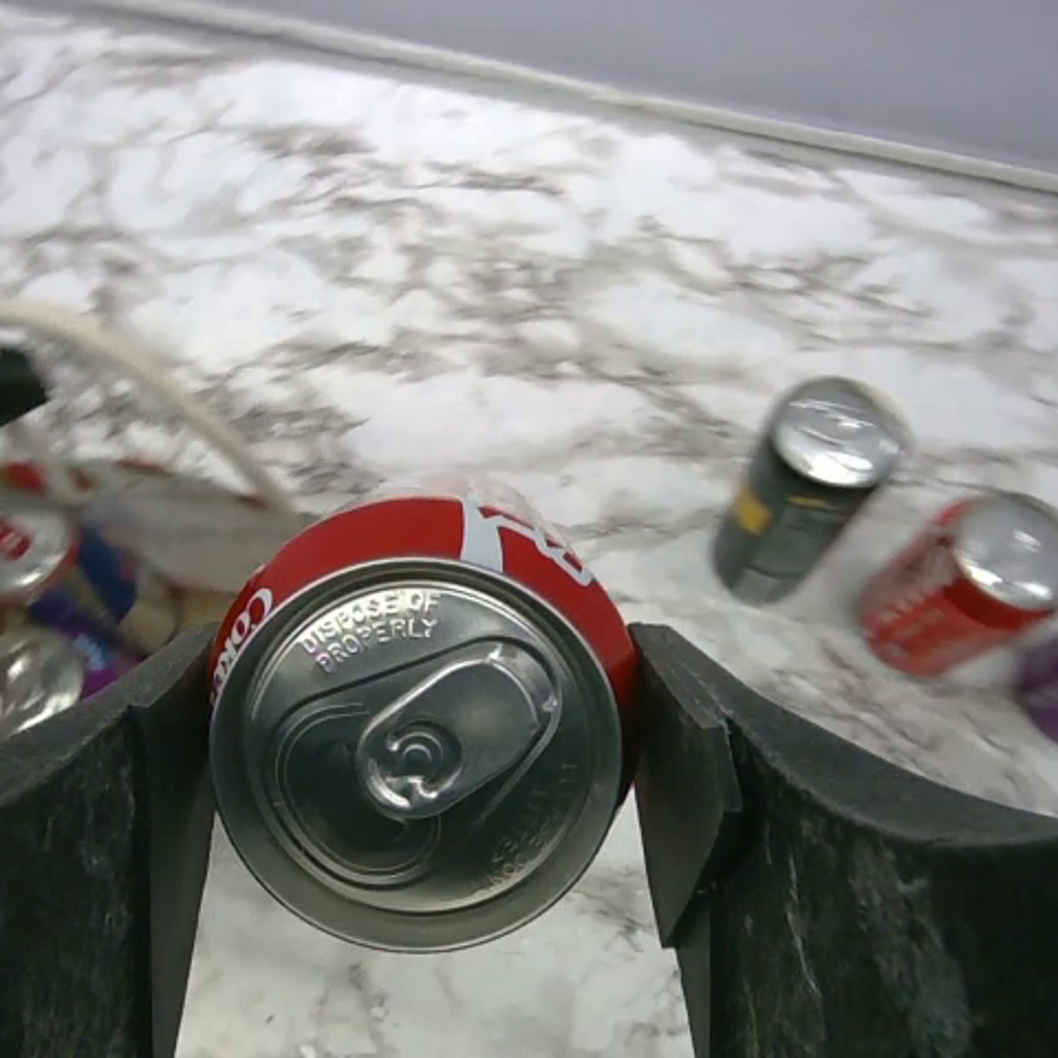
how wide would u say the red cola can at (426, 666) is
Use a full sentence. The breadth of the red cola can at (426, 666) is about 5.6 centimetres.
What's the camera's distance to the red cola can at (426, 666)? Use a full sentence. The camera is separated from the red cola can at (426, 666) by 11.2 centimetres.
